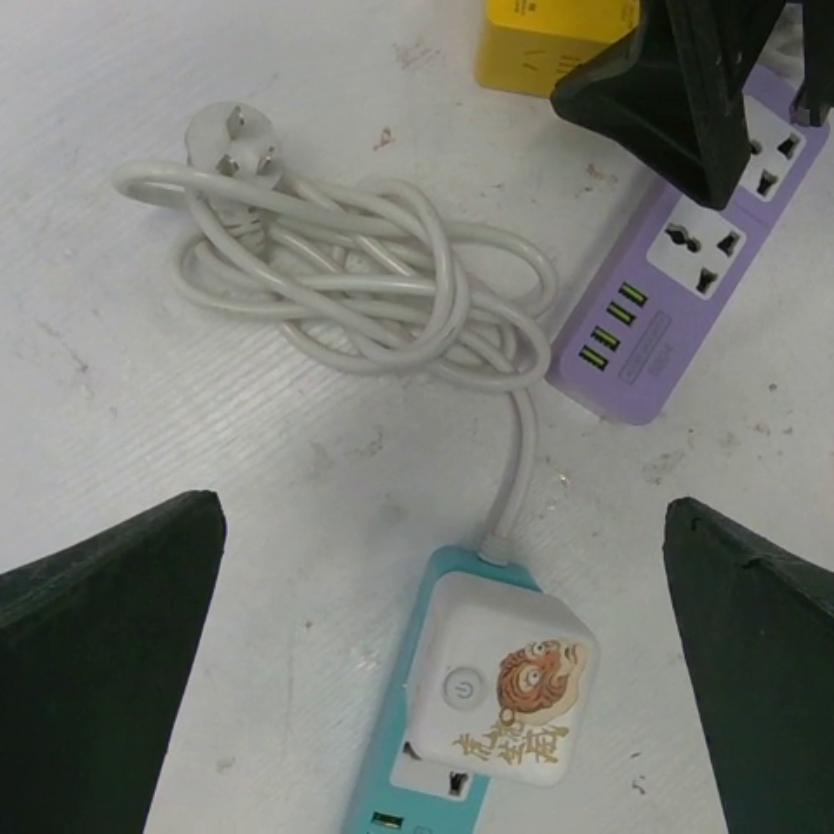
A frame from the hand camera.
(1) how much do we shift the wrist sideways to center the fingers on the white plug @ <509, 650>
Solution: 0.8 inches right
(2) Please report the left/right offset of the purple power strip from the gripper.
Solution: 3.0 inches right
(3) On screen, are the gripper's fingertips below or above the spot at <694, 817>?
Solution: above
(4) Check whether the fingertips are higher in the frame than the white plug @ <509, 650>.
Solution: yes
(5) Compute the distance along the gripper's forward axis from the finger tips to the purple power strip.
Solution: 6.1 inches
